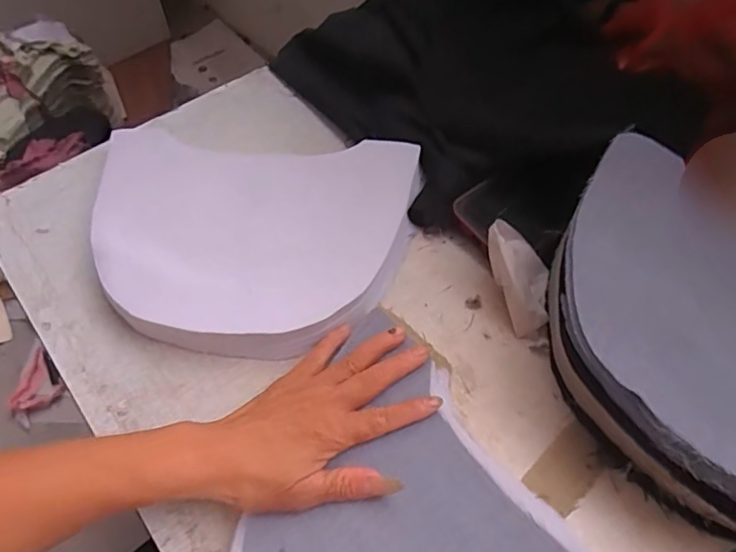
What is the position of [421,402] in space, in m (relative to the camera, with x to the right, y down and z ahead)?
(0.036, 0.085, 0.370)

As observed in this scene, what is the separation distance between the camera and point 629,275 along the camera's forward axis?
1.227ft

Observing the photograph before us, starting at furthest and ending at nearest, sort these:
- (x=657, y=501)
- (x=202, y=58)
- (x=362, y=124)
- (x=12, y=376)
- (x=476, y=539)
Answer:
(x=202, y=58) → (x=12, y=376) → (x=362, y=124) → (x=657, y=501) → (x=476, y=539)

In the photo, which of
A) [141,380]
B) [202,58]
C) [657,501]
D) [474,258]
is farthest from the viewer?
[202,58]

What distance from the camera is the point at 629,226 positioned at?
39.2 centimetres

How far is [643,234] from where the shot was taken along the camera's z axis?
0.39 m

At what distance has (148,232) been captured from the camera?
45.0 centimetres

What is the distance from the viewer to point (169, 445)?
13.18 inches

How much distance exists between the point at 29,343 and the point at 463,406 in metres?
0.79

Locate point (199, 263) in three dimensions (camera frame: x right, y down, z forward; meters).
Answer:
(-0.133, -0.010, 0.432)

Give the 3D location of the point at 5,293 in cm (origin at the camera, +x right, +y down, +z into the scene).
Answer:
(-61.8, 3.0, 93.4)

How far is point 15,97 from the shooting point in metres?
0.95

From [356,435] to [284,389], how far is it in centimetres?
5.7

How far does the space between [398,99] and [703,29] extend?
1.010ft

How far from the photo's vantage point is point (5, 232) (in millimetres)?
486

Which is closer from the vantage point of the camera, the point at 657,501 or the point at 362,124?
the point at 657,501

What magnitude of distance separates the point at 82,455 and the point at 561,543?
289mm

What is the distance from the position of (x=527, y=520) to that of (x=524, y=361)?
0.12 metres

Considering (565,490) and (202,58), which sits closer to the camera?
(565,490)

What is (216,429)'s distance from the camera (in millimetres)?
348

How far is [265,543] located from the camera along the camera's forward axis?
330 millimetres

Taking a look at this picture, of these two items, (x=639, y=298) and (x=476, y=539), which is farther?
(x=639, y=298)

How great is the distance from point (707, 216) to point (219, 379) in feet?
1.26
